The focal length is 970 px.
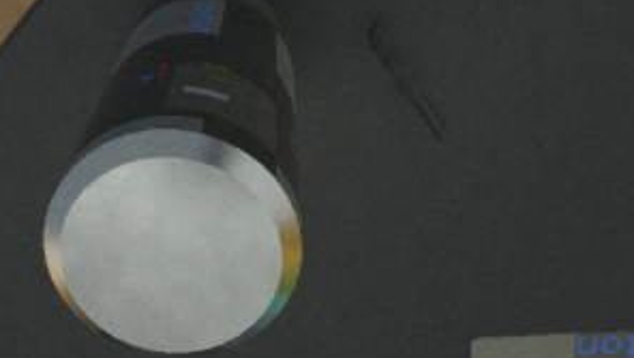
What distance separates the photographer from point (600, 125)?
0.332m

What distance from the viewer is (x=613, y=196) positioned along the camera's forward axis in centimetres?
34.3

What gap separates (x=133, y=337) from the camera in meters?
0.202

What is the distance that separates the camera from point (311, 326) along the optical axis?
1.184 feet

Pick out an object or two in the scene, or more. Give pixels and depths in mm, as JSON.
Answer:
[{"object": "can", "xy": [185, 181], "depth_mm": 187}]

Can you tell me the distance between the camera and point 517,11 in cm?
31.4
